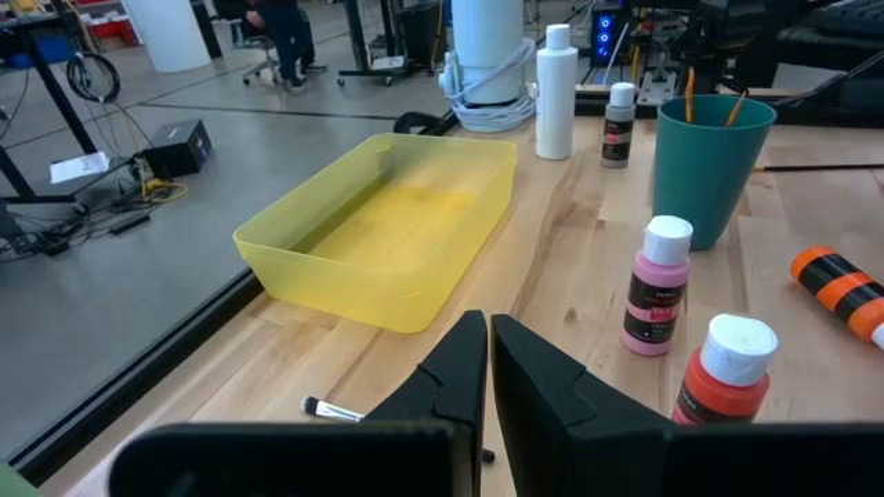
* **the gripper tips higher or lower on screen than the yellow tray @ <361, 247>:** lower
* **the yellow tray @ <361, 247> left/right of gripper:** left
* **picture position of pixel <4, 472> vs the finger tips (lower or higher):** lower
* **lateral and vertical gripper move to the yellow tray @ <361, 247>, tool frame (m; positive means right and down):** -0.100, 0.100
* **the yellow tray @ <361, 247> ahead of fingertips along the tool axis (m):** 0.346
